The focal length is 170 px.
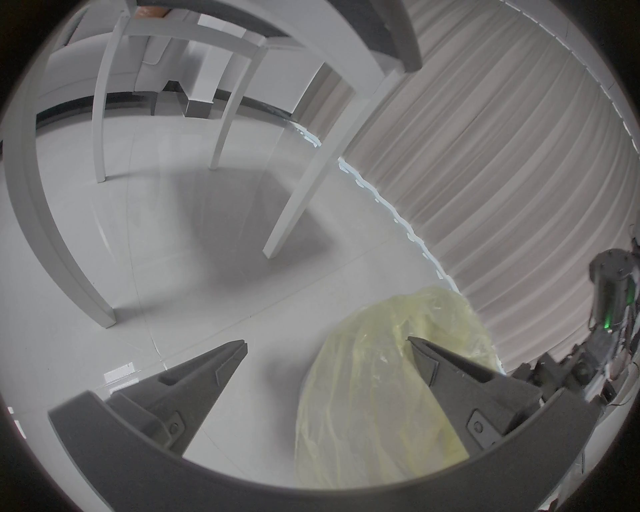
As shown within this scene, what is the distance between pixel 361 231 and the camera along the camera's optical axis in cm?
75.3

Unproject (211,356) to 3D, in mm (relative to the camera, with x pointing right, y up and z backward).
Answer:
(-51, -47, -66)

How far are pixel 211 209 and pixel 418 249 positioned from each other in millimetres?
1259

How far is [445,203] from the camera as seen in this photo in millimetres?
1059

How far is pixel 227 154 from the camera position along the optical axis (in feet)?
1.82

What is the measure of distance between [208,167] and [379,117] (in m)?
1.41

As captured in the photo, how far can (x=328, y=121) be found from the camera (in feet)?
4.58

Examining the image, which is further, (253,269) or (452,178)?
(452,178)

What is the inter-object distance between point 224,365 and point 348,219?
73.8 centimetres

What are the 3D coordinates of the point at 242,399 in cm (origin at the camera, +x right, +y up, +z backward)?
(-11.5, -20.9, -19.5)

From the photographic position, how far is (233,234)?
0.37 m

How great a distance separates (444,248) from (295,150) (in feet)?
4.22

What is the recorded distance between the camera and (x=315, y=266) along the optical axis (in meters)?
0.45

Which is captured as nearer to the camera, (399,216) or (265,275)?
(265,275)

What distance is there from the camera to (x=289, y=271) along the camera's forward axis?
396mm

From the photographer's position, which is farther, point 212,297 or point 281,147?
point 281,147

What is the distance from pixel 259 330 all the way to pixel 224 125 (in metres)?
0.52

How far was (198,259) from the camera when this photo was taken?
0.940 ft

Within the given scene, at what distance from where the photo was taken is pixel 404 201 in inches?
49.62

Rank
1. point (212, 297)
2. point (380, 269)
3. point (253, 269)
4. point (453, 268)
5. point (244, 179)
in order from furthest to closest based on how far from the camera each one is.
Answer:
point (453, 268)
point (380, 269)
point (244, 179)
point (253, 269)
point (212, 297)

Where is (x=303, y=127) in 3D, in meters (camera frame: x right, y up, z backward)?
(-0.190, 1.401, -1.582)

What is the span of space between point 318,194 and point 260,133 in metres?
0.62

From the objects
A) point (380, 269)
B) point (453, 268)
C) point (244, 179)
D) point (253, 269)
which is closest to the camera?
point (253, 269)
